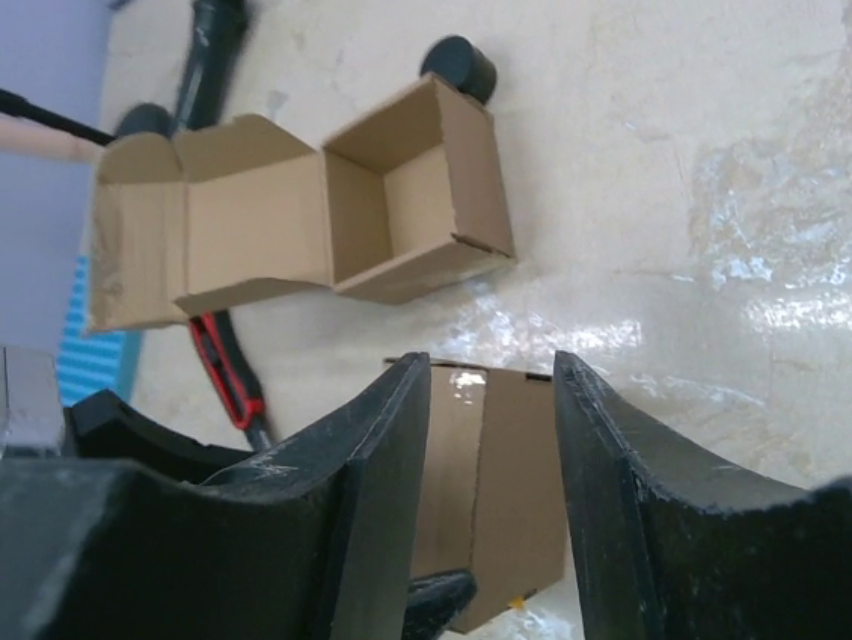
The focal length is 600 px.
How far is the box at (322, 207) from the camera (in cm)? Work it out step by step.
Physical size ≈ 27.3 cm
Edges: (92, 254), (498, 172)
Size in the image = √((498 - 92)² + (254 - 172)²) = 414 px
Distance from the camera = focal length · physical size / size in the image = 600 · 27.3 / 414 = 39.6 cm
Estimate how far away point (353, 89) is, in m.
0.49
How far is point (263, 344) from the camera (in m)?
0.49
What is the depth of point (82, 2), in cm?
79.4
